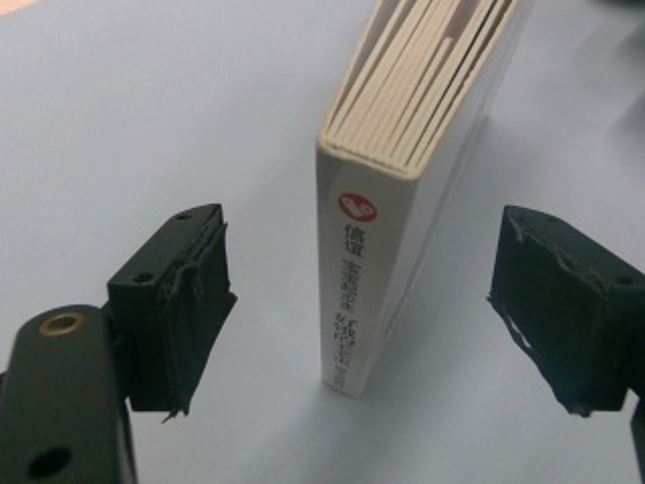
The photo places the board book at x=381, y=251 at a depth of eight centimetres.
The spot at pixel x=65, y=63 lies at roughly twenty-eight centimetres from the camera.
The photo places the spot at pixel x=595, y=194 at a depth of twenty-two centimetres.
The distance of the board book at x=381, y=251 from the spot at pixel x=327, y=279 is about two centimetres.
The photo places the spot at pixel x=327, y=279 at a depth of nine centimetres.
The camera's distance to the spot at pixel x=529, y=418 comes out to sixteen centimetres.
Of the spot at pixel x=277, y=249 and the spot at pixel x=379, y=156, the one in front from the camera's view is the spot at pixel x=379, y=156.
